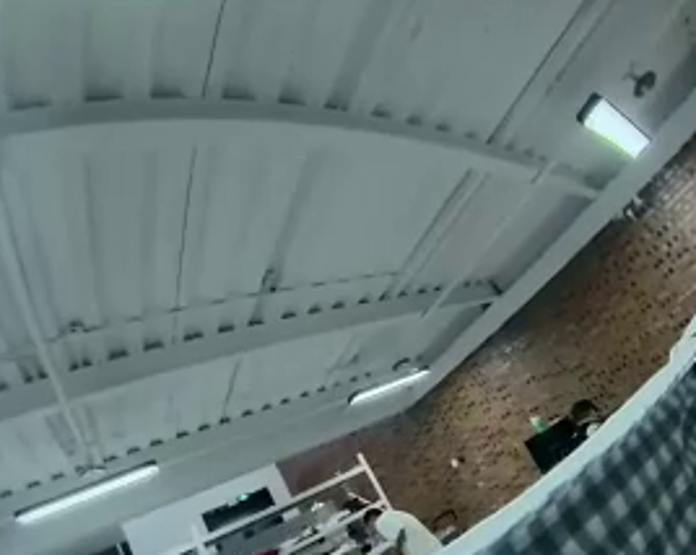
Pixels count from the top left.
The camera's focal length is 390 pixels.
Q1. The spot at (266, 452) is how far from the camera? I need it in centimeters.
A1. 393.3cm

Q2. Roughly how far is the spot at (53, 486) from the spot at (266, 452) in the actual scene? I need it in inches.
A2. 88.6in

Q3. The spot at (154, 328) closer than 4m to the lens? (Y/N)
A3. Y

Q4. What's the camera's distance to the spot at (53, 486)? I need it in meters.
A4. 2.440m

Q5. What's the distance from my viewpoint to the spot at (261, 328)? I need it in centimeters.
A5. 268.2cm

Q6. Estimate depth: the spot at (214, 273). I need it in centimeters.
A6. 212.8cm

